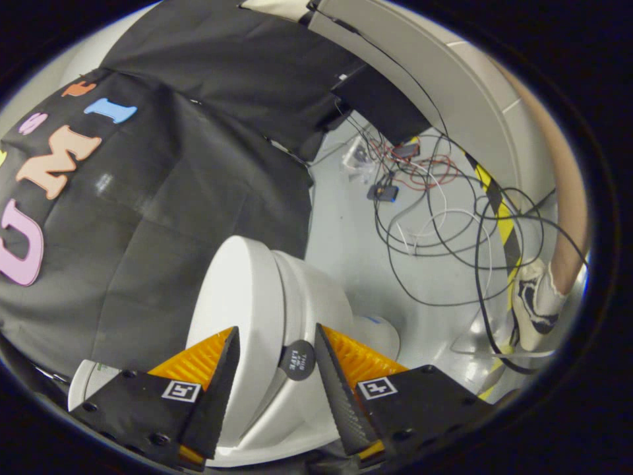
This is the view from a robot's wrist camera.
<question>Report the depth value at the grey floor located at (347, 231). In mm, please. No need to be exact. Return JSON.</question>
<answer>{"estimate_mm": 756}</answer>
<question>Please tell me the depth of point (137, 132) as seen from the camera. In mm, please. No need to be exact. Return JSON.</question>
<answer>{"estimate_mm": 574}</answer>
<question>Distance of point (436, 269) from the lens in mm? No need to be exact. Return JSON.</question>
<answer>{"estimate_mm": 439}</answer>
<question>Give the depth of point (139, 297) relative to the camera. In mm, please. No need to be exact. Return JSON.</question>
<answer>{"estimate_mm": 484}</answer>
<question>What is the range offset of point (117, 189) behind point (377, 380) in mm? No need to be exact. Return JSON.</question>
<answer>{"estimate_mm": 429}</answer>
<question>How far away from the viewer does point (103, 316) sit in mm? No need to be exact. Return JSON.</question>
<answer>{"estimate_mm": 371}</answer>
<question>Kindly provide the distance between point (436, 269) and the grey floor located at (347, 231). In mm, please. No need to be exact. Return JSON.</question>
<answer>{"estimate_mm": 374}</answer>
